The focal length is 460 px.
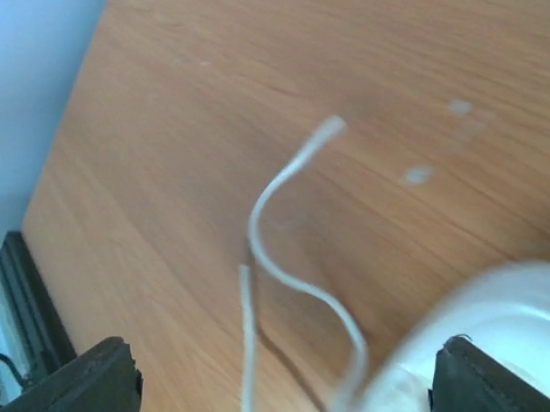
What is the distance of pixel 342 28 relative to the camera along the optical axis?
0.275 meters

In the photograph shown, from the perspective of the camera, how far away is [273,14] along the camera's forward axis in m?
0.317

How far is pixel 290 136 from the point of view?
0.294 metres

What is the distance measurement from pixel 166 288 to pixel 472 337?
0.845ft

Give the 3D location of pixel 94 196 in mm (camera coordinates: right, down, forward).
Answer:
(-183, -10, 465)

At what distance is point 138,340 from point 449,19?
328 mm

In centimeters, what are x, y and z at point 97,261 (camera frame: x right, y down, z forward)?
(-17.1, 5.4, 44.4)

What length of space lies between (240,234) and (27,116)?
40.6cm

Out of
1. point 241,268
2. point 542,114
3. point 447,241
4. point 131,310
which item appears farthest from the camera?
point 131,310

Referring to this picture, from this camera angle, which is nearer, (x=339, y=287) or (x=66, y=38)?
(x=339, y=287)

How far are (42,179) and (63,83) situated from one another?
12.4 centimetres

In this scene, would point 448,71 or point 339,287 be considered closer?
point 448,71

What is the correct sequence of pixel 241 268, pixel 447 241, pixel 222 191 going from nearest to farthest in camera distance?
pixel 447 241 → pixel 241 268 → pixel 222 191

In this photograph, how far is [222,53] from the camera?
0.349 meters

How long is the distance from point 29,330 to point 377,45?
507 millimetres

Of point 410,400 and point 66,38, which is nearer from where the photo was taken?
point 410,400

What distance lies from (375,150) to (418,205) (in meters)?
0.040

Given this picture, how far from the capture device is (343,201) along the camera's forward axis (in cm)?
26.2

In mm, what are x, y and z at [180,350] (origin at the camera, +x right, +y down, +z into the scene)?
(-71, 108, 345)

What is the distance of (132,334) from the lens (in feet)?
1.281

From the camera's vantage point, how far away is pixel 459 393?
0.079 meters

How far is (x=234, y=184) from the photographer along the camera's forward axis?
0.324m

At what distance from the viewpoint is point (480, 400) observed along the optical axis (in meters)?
0.071
